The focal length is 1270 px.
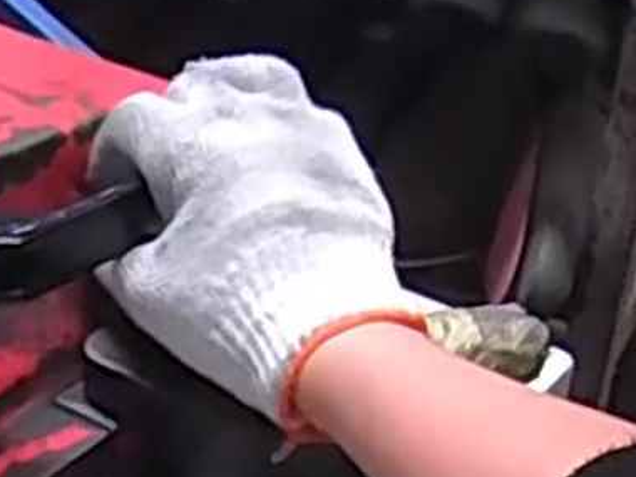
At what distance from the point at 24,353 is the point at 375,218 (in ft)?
0.461

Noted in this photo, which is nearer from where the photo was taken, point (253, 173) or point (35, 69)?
point (253, 173)

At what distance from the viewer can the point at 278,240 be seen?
17.21 inches

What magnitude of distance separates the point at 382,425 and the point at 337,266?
8.7cm

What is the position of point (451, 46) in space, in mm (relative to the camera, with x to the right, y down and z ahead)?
(103, -149, 970)

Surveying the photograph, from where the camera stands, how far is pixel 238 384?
0.433 meters

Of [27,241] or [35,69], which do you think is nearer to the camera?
[27,241]

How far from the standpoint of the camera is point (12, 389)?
1.574 feet

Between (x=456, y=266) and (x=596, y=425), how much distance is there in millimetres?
626

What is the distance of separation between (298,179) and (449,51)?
21.30 inches

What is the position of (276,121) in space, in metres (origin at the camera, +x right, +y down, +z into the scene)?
(-0.015, -0.043, 0.470)

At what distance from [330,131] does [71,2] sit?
513 mm

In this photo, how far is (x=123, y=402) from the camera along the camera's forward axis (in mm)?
485

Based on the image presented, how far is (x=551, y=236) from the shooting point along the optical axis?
2.282 ft

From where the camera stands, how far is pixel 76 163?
1.621 feet

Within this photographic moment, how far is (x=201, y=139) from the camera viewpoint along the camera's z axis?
1.471ft

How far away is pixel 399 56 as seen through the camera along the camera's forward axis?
0.971 m

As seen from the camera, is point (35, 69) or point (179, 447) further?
point (35, 69)

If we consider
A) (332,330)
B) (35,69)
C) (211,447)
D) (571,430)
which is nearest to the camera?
(571,430)

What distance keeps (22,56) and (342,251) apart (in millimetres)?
192

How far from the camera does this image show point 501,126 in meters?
0.959

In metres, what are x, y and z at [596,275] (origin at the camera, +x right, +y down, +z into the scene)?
(0.155, 0.021, 0.698)

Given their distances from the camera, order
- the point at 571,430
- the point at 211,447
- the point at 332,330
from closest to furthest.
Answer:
1. the point at 571,430
2. the point at 332,330
3. the point at 211,447
